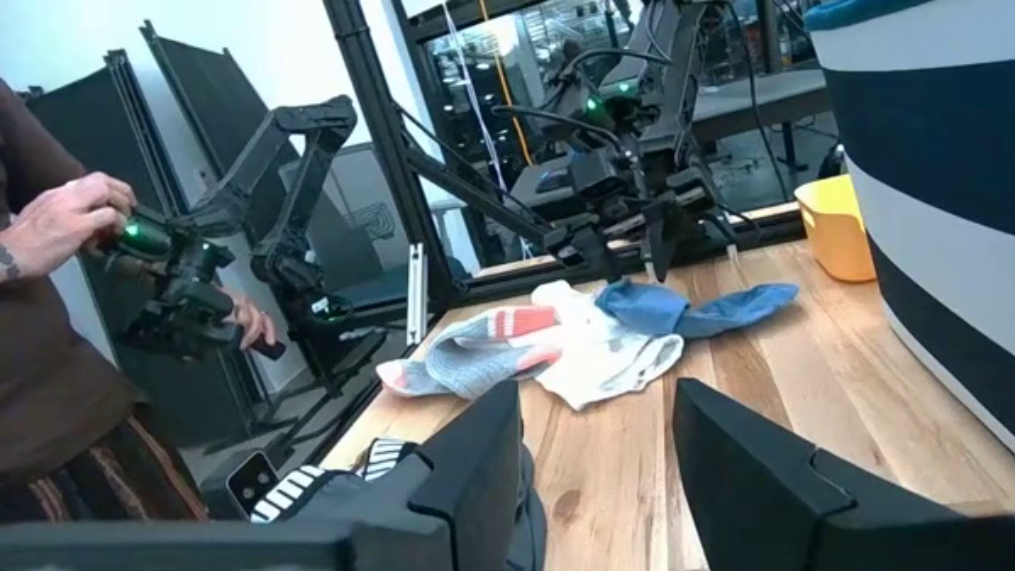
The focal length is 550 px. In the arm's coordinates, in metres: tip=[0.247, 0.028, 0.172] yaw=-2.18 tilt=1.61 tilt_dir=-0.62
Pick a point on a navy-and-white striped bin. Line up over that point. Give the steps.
Navy-and-white striped bin: at (954, 73)
Where the gripper would land: below the image
Gap right in the image: about 0.147 m
Gap up in the image: about 0.116 m
Image right, in the arm's axes = (cos(yaw), sin(yaw)) = (cos(-2.18), sin(-2.18)) = (-0.572, -0.820)
Image up, in the arm's axes = (-sin(yaw), cos(yaw)) = (0.820, -0.572)
Move = gap right * image right + gap up * image up = 0.147 * (-0.572, -0.820) + 0.116 * (0.820, -0.572) = (0.011, -0.187) m
Goal = tip + move = (0.247, 0.028) + (0.011, -0.187) = (0.258, -0.159) m
Distance to move = sqrt(0.011^2 + (-0.187)^2) = 0.187 m
Lined up already (within 0.02 m)? 0.187 >= 0.02, so no
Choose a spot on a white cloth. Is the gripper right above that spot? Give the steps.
White cloth: at (615, 358)
Where the gripper would land: below the image
Gap right in the image: about 0.001 m
Gap up in the image: about 0.363 m
Image right, in the arm's axes = (cos(yaw), sin(yaw)) = (cos(-2.18), sin(-2.18)) = (-0.572, -0.820)
Image up, in the arm's axes = (-sin(yaw), cos(yaw)) = (0.820, -0.572)
Move = gap right * image right + gap up * image up = 0.001 * (-0.572, -0.820) + 0.363 * (0.820, -0.572) = (0.297, -0.208) m
Goal = tip + move = (0.247, 0.028) + (0.297, -0.208) = (0.544, -0.180) m
Distance to move = sqrt(0.297^2 + (-0.208)^2) = 0.363 m
Lined up (within 0.02 m)? 0.363 >= 0.02, so no
